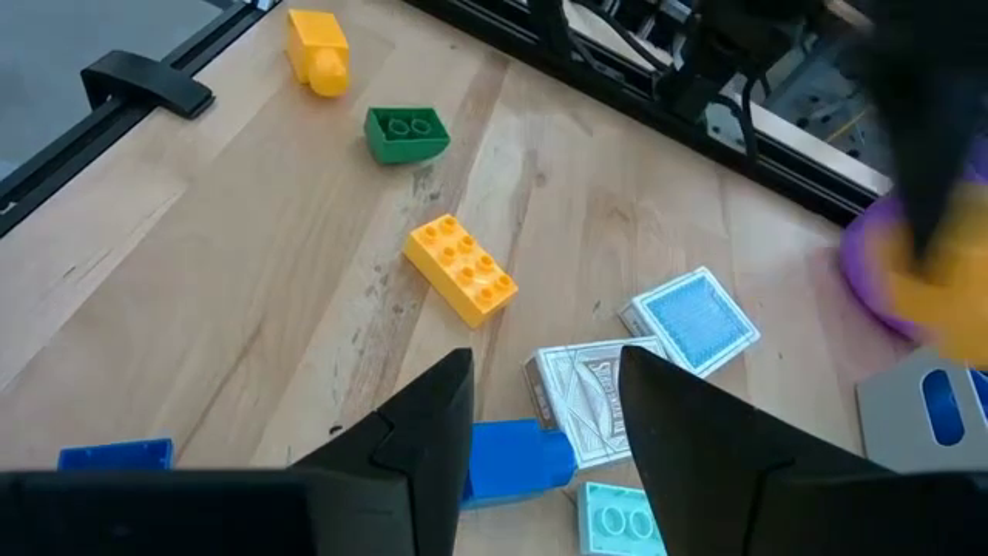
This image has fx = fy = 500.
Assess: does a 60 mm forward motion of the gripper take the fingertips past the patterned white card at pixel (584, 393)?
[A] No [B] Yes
[A] No
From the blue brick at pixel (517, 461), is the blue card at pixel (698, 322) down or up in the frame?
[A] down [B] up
[B] up
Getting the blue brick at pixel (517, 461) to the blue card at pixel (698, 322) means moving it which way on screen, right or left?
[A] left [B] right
[B] right
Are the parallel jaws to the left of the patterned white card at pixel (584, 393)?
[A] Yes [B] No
[A] Yes
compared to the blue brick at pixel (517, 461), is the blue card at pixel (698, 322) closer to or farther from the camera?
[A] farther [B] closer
[A] farther
